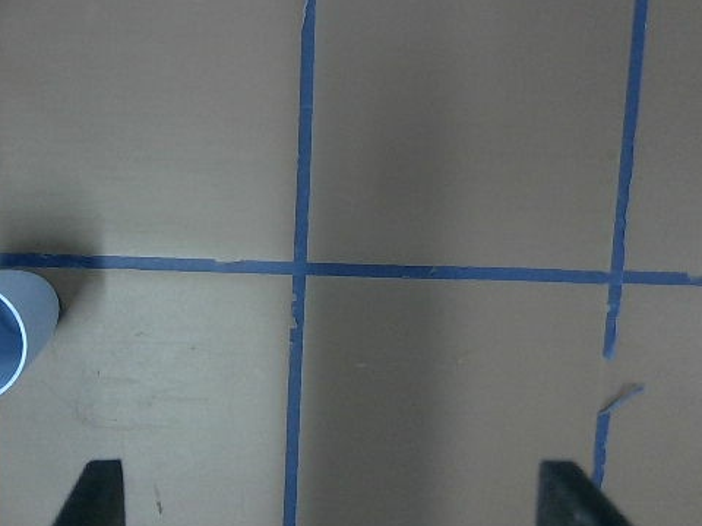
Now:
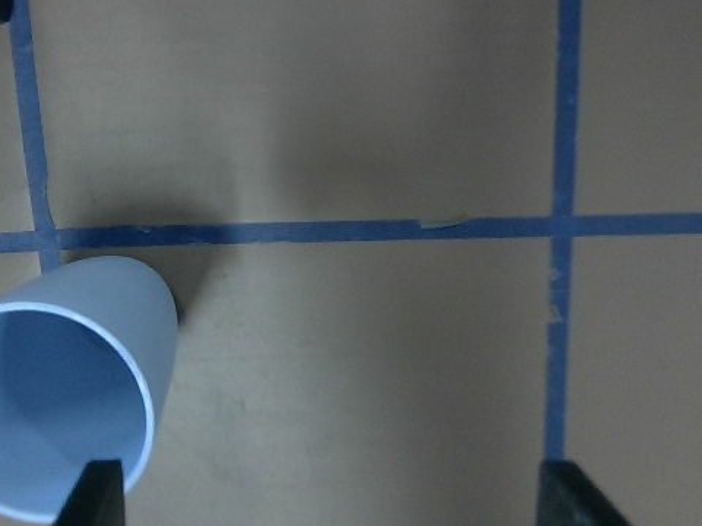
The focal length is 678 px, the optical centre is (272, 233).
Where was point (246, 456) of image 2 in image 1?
[100, 409]
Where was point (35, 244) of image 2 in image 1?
out of view
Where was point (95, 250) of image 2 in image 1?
[12, 267]
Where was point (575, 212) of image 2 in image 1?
[306, 260]
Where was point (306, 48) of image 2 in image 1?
[149, 153]
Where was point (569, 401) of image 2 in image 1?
[305, 379]
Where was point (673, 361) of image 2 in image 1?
[367, 356]
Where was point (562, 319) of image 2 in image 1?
[299, 326]
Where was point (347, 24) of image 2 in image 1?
[174, 141]
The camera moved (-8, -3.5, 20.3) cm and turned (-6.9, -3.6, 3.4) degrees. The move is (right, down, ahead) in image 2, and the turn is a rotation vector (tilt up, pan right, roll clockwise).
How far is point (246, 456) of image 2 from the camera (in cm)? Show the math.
Same point in image 1: (100, 409)
Lens distortion: small
With the camera's turn undone = (100, 409) rotated by (6.9, 3.6, -3.4) degrees = (156, 331)
Disparity in y = 331 − 456 = -125 px
Pixels from centre = 331 − 233 = 98 px
Depth = (focal length × move down − pixels from centre × move ahead) / disparity = (678 × (-3.5) − 98 × 20.3) / (-125) = (-2373 − 1989.4) / (-125) = -4362.4 / (-125) = 34.9 cm
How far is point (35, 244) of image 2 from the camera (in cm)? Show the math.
Same point in image 1: out of view, so can't triangulate
Estimated depth ≈ 32.5 cm
